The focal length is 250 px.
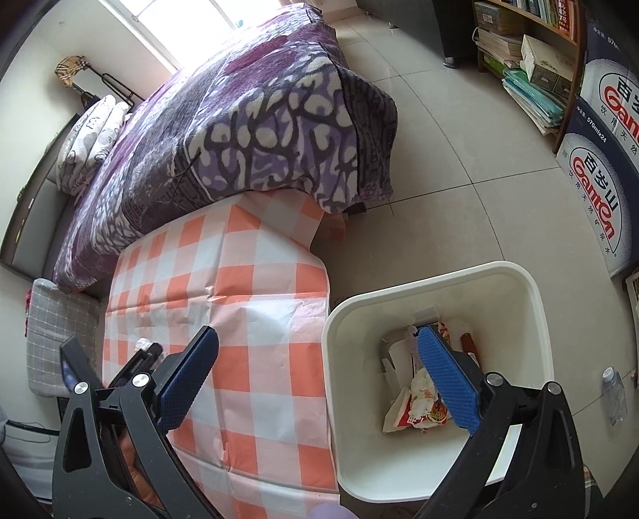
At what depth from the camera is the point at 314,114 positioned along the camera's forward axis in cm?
29.9

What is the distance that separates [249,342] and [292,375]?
6.8 centimetres

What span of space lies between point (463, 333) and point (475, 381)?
0.400 m

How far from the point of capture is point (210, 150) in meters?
0.349

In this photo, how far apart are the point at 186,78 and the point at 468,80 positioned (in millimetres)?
1152

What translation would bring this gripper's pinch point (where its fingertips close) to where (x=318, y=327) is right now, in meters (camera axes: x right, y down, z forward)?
(-0.002, 0.032, 0.120)

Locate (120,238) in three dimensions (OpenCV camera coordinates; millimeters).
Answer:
(-541, -60, 506)

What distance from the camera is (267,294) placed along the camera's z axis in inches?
11.71

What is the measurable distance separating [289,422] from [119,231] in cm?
61.7

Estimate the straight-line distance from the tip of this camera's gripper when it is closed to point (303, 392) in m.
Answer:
0.130

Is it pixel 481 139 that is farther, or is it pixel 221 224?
pixel 481 139

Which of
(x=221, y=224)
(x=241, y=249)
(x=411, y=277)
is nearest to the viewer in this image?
(x=241, y=249)

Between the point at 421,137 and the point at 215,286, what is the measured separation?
0.640 m

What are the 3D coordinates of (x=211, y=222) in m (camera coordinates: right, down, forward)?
(-0.176, -0.062, 0.373)

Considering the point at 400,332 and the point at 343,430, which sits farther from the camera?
the point at 400,332

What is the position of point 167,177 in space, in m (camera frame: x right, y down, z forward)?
(-0.288, -0.157, 0.384)

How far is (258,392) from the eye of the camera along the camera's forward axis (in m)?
0.240

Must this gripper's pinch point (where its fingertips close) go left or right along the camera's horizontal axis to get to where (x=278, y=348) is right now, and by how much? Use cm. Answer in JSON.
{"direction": "left", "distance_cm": 4.4}

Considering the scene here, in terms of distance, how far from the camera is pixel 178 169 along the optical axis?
37.3 cm

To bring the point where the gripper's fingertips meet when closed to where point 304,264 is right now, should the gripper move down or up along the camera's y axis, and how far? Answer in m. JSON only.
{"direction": "up", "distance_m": 0.032}

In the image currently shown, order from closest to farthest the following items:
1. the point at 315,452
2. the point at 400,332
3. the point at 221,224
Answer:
the point at 315,452, the point at 221,224, the point at 400,332

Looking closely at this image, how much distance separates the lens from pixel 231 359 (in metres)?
0.266

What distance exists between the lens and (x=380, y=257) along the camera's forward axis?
521mm

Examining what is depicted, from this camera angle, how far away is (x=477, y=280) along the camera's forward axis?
0.204 metres

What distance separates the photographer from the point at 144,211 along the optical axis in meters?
0.435

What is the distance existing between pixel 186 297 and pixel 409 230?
455 mm

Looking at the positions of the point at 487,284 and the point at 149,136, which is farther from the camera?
the point at 149,136
